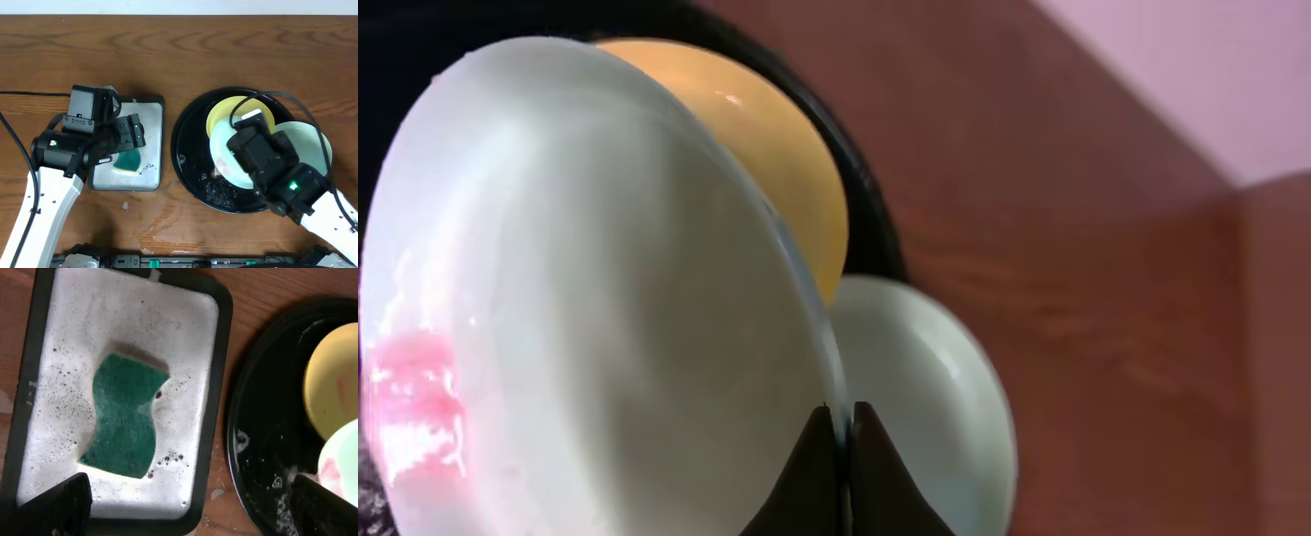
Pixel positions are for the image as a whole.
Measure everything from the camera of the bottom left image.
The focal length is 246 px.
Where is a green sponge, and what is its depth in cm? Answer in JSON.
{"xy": [124, 415], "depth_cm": 24.7}
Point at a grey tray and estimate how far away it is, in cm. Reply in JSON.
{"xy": [196, 332], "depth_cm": 28.1}
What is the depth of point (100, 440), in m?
0.24
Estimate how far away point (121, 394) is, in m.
0.25
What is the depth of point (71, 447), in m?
0.25
